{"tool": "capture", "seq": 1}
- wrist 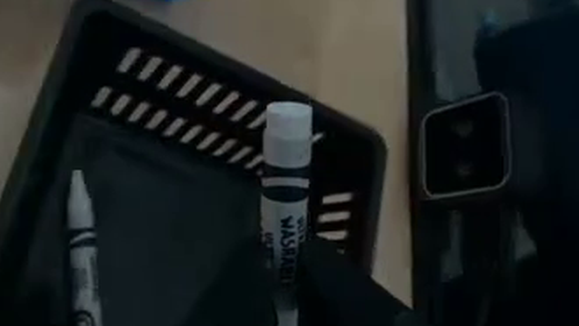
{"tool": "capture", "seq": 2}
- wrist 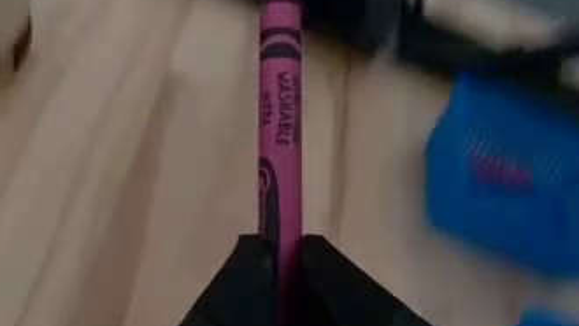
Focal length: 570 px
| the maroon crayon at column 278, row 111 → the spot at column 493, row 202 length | 13in |
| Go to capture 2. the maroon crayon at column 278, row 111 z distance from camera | 4in |
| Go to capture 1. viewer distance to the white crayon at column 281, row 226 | 4in |
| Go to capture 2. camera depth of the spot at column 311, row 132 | 17in |
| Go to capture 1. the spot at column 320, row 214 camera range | 8in |
